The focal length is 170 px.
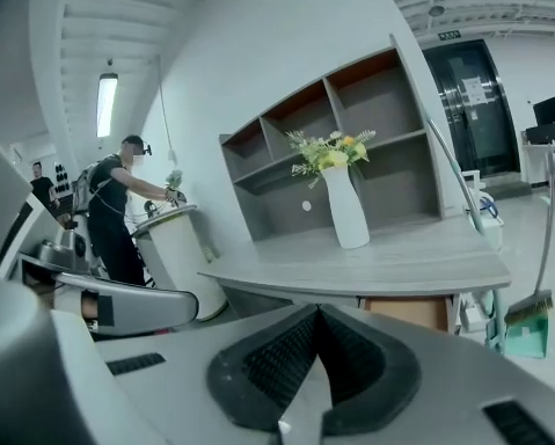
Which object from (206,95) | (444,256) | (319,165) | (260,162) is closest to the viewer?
(444,256)

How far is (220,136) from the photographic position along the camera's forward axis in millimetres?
893

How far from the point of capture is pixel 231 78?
34.34 inches

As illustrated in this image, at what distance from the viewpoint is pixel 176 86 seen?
4.288 feet

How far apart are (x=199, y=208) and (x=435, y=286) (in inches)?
64.97

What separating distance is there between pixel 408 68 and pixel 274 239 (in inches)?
35.19

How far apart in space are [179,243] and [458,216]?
4.759 feet

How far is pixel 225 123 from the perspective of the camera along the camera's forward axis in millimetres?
1009

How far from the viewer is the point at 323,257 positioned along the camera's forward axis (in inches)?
19.08

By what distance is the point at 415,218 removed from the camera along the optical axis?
477mm

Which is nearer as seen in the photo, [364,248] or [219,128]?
[364,248]

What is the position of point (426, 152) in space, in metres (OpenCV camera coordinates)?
(0.477, -0.236, 0.415)

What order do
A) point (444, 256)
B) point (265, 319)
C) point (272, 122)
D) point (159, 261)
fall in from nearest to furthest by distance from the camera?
1. point (265, 319)
2. point (444, 256)
3. point (272, 122)
4. point (159, 261)

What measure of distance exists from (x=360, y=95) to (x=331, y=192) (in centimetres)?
41.3

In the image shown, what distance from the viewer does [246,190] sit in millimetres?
982

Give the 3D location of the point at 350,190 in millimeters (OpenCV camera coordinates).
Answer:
(198, -89, 445)

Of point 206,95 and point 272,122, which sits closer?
point 272,122

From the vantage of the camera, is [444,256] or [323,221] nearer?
[444,256]

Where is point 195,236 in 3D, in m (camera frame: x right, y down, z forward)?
(-0.612, 0.106, 1.285)

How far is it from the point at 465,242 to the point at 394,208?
34.0 cm

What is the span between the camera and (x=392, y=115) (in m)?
0.461

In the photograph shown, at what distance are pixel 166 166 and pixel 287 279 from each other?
79.97 inches

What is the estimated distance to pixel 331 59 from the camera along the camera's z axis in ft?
1.697
